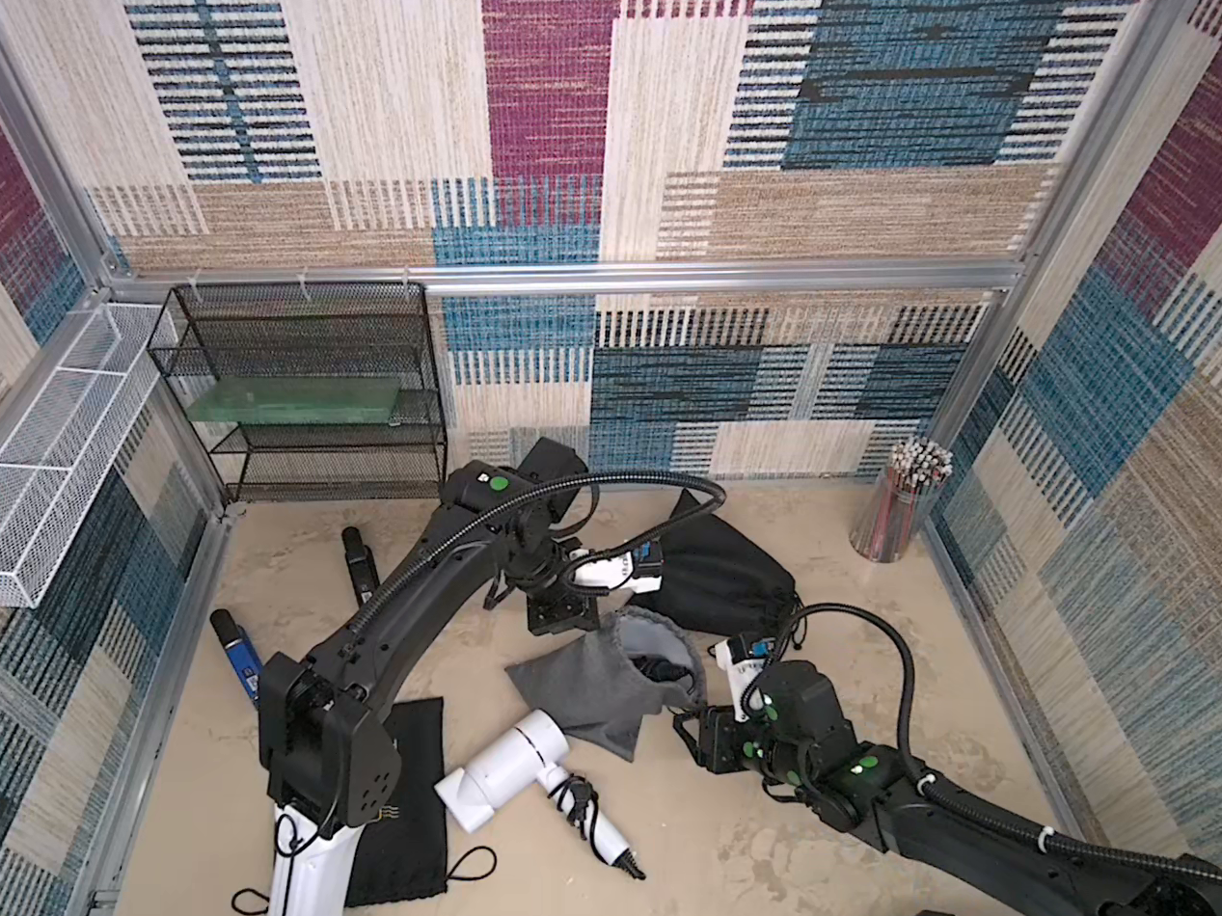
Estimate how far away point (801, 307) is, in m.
1.030
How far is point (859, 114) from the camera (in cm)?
82.2
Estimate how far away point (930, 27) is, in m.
0.759
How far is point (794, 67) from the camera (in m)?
0.784
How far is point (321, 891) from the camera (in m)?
0.592
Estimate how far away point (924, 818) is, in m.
0.569
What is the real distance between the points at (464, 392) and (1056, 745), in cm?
95.8
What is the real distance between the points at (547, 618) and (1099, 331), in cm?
73.6
